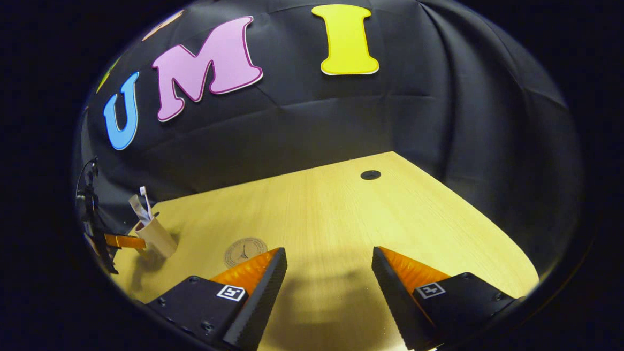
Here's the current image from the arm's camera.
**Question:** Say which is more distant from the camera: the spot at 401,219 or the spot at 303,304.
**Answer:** spot at 401,219

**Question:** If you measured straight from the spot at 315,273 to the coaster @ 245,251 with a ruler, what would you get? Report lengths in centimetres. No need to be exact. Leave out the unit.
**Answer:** 13

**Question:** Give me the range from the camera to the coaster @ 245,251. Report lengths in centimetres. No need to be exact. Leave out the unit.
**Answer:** 24

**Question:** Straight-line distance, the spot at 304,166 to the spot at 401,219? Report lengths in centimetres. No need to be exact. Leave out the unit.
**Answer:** 34

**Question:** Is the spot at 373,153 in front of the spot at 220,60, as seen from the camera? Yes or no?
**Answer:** No.

